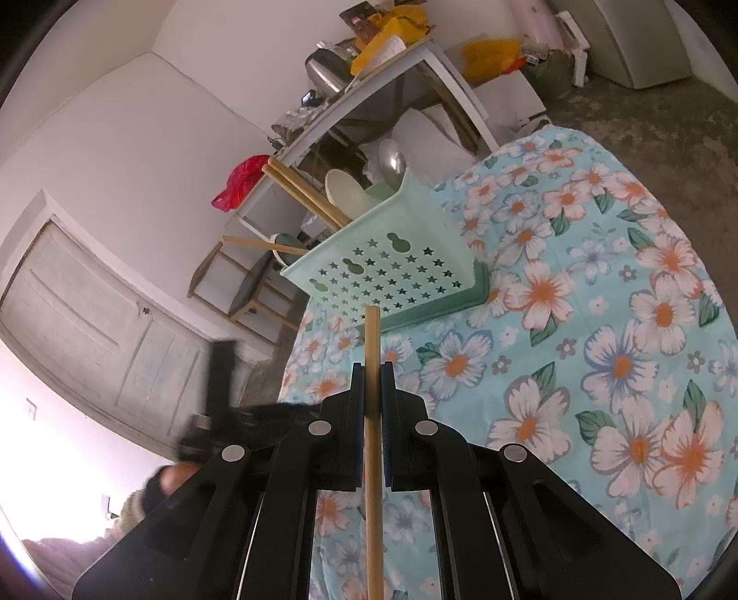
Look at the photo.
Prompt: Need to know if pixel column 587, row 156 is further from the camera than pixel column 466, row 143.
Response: No.

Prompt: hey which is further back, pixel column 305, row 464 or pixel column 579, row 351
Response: Pixel column 579, row 351 is farther.

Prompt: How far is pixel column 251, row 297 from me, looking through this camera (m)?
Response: Roughly 1.302 meters from the viewpoint.

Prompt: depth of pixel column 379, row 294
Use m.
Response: 0.300 meters or so.

